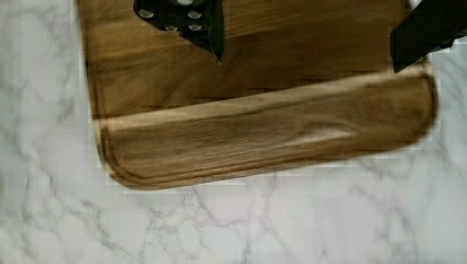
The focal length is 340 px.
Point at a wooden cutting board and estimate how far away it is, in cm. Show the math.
Pixel: (264, 136)
Endpoints: (89, 95), (436, 95)
Size in pixels = 436 - 89 = 347 px
True size ≈ 39.7 cm
Distance = focal length * true size / size in pixels = 340 * 39.7 / 347 = 38.9 cm
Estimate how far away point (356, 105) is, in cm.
38.3
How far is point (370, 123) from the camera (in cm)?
38.1
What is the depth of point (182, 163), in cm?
37.7
